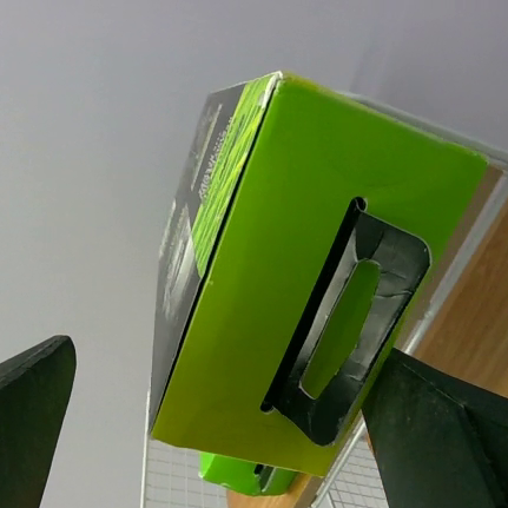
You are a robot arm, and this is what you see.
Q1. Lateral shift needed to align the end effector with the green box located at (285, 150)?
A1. right 0.7 inches

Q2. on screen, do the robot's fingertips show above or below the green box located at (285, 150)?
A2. below

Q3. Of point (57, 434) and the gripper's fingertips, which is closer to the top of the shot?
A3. the gripper's fingertips

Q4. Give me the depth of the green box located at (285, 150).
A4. 3.7 inches

